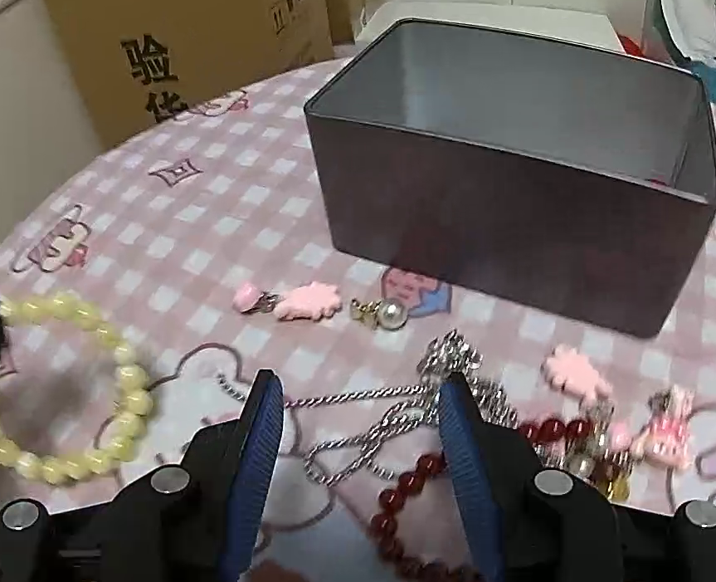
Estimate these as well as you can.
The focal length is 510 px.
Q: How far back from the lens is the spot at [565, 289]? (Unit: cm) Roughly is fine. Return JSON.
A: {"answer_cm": 17}
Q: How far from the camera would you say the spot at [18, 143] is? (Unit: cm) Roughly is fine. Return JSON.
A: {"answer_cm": 78}
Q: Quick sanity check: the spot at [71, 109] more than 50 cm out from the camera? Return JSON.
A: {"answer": true}
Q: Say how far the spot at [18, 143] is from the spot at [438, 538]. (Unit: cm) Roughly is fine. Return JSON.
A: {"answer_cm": 98}
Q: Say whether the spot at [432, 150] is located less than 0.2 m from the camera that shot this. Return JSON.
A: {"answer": true}
